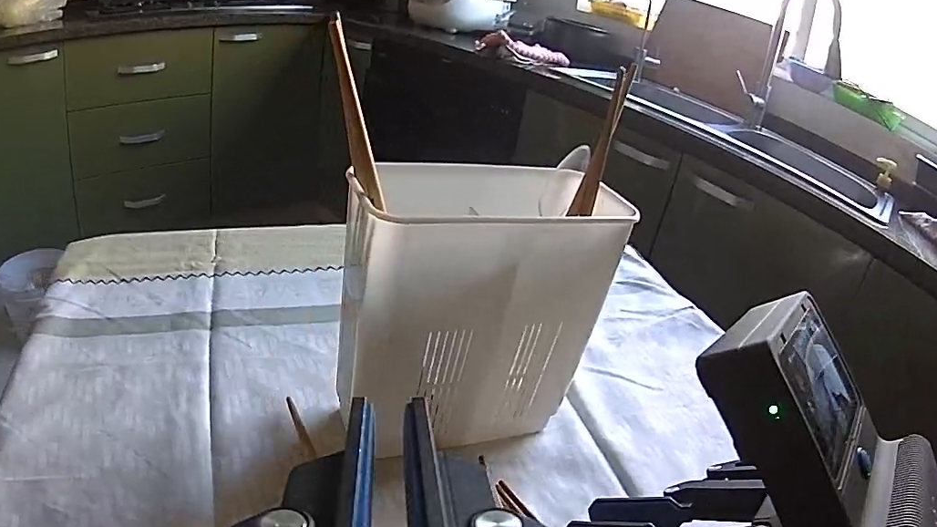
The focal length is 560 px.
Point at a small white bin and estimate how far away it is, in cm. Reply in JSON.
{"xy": [473, 296], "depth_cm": 25.9}
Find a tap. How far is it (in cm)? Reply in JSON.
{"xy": [756, 91], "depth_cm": 108.4}
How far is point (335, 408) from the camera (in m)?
0.345
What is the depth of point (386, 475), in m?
0.304
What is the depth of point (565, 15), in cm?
160.4
